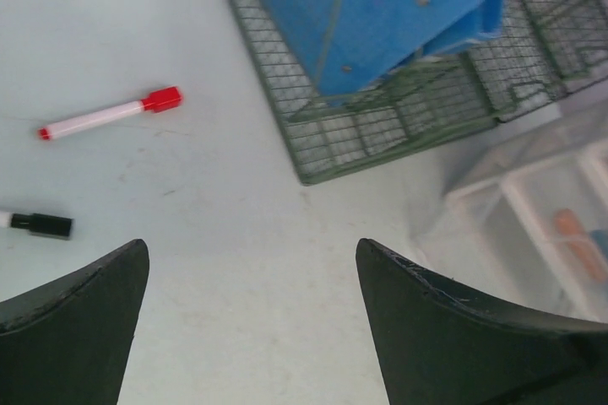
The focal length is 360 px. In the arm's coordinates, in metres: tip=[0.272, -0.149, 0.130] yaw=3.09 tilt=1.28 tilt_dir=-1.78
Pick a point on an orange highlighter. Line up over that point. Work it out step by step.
Orange highlighter: at (569, 227)
Going straight down, the gripper lands at: (170, 285)
Offset right in the picture ≈ 0.378 m
Offset up in the picture ≈ 0.068 m
Picture right, in the arm's axes = (cos(yaw), sin(yaw)) = (cos(3.09), sin(3.09)) = (-0.999, 0.052)
Picture up, in the arm's axes = (-sin(yaw), cos(yaw)) = (-0.052, -0.999)
Move = offset right × picture right + offset up × picture up = 0.378 × (-0.999, 0.052) + 0.068 × (-0.052, -0.999) = (-0.381, -0.048) m
Goal = tip + move = (0.272, -0.149) + (-0.381, -0.048) = (-0.109, -0.197) m
Distance to move = √((-0.381)² + (-0.048)²) = 0.384 m
Lined up before moving (within 0.02 m)? 0.384 ≥ 0.02, so no
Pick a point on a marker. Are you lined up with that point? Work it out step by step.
Marker: at (164, 99)
Going straight down, the gripper lands at: (170, 285)
Offset right in the picture ≈ -0.020 m
Offset up in the picture ≈ 0.136 m
Picture right, in the arm's axes = (cos(yaw), sin(yaw)) = (cos(3.09), sin(3.09)) = (-0.999, 0.052)
Picture up, in the arm's axes = (-sin(yaw), cos(yaw)) = (-0.052, -0.999)
Move = offset right × picture right + offset up × picture up = -0.020 × (-0.999, 0.052) + 0.136 × (-0.052, -0.999) = (0.013, -0.137) m
Goal = tip + move = (0.272, -0.149) + (0.013, -0.137) = (0.285, -0.286) m
Distance to move = √(0.013² + (-0.137)²) = 0.138 m
Lined up (within 0.02 m)? 0.138 ≥ 0.02, so no
